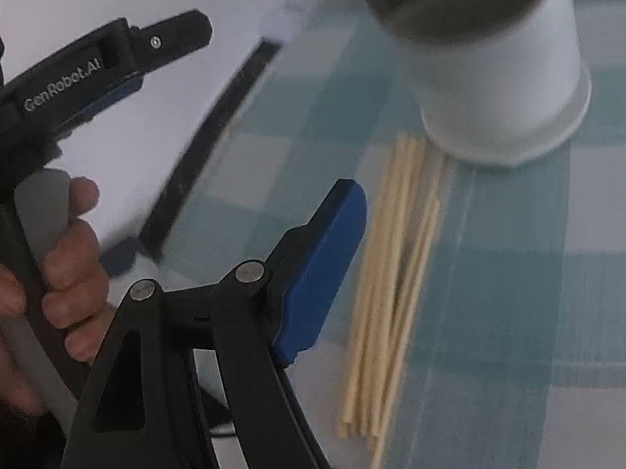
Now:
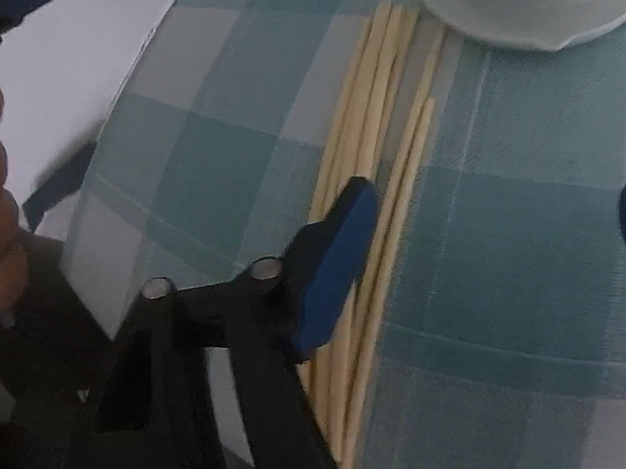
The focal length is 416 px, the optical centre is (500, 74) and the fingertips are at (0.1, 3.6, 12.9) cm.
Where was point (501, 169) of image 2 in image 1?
[484, 243]
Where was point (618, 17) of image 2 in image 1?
[557, 137]
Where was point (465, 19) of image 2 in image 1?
[456, 148]
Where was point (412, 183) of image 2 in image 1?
[426, 255]
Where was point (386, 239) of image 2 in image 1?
[411, 290]
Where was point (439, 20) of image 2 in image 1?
[440, 149]
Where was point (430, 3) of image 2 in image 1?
[433, 136]
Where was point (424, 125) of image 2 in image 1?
[433, 218]
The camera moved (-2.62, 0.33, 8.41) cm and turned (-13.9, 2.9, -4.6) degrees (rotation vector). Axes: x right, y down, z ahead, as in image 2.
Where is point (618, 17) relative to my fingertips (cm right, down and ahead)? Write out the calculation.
In image 1: (557, 137)
Lens distortion: small
Without the rotation = (557, 137) rotated by (13.9, -2.9, 4.6) degrees = (534, 39)
Parallax in x = 534 - 618 = -84 px
Pixels from centre = 534 - 500 = 34 px
Depth = (focal length * move right - pixels from centre * move ahead) / parallax = (416 * (-2.62) - 34 * 8.41) / (-84) = (-1089.92 - 285.94) / (-84) = -1375.86 / (-84) = 16.4 cm
Right of the camera ~ 4.8 cm
Down from the camera ~ -2.4 cm
From the fingertips = (right, down, depth) - fingertips = (4.8, -2.4, 16.4) - (0.1, 3.6, 12.9) = (4.7, -6.0, 3.5) cm
Is that point where the fingertips would close? no
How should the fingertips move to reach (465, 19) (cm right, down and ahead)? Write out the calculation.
In image 1: (456, 148)
Lens distortion: small
Without the rotation = (456, 148) rotated by (13.9, -2.9, 4.6) degrees = (433, 42)
Parallax in x = 433 - 465 = -32 px
Pixels from centre = 433 - 500 = -67 px
Depth = (focal length * move right - pixels from centre * move ahead) / parallax = (416 * (-2.62) - (-67) * 8.41) / (-32) = (-1089.92 - (-563.47)) / (-32) = -526.45 / (-32) = 16.5 cm
Right of the camera = (x - centre x) * depth / focal length = (465 - 500) * 16.5 / 416 = -1.4 cm
Down from the camera = (y - centre y) * depth / focal length = (19 - 74) * 16.5 / 416 = -2.2 cm
From the fingertips = (right, down, depth) - fingertips = (-1.4, -2.2, 16.5) - (0.1, 3.6, 12.9) = (-1.5, -5.8, 3.6) cm
Is that point where the fingertips would close? no
